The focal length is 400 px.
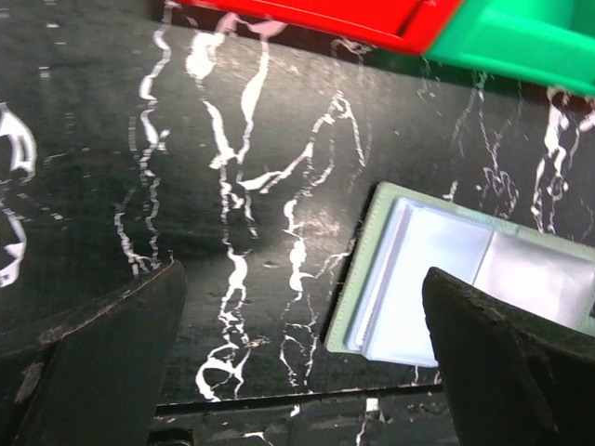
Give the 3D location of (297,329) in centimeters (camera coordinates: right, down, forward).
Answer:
(0.0, 6.2, 23.4)

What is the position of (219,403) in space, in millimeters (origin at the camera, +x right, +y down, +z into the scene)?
(-45, 106, 235)

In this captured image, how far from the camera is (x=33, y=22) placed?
167 millimetres

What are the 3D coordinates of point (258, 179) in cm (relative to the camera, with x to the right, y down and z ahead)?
(-2.0, -2.2, 20.8)

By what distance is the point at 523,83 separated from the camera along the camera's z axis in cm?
23.8

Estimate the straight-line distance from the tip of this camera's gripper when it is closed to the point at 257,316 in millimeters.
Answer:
86

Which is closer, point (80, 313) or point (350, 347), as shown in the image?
point (80, 313)

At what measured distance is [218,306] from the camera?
0.714 ft

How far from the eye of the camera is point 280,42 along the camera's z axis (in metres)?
0.195

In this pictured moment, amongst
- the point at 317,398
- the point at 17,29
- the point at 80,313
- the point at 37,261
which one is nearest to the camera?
the point at 80,313

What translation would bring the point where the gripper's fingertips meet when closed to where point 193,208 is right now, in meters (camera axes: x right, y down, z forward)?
(-0.053, -0.026, 0.053)

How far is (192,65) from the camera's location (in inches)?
7.35

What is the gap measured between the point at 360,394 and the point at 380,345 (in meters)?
0.053

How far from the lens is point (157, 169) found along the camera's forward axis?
0.193 meters

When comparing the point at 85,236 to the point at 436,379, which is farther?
the point at 436,379

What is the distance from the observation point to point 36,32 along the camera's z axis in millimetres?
168

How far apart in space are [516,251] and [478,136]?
7.4cm

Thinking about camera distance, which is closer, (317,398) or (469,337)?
(469,337)

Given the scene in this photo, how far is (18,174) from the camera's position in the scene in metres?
0.178

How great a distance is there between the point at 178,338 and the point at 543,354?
184mm

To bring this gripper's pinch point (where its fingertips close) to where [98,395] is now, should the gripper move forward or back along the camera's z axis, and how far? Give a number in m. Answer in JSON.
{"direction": "back", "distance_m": 0.059}

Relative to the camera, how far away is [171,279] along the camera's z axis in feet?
0.449

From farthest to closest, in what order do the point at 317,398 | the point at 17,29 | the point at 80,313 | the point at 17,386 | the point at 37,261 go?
1. the point at 317,398
2. the point at 37,261
3. the point at 17,29
4. the point at 80,313
5. the point at 17,386

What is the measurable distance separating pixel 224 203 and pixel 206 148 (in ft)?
0.095

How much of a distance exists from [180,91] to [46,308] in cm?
12.2

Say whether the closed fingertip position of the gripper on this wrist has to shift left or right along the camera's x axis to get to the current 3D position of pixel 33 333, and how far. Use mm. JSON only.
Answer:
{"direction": "left", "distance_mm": 57}

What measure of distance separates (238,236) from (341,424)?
0.149m
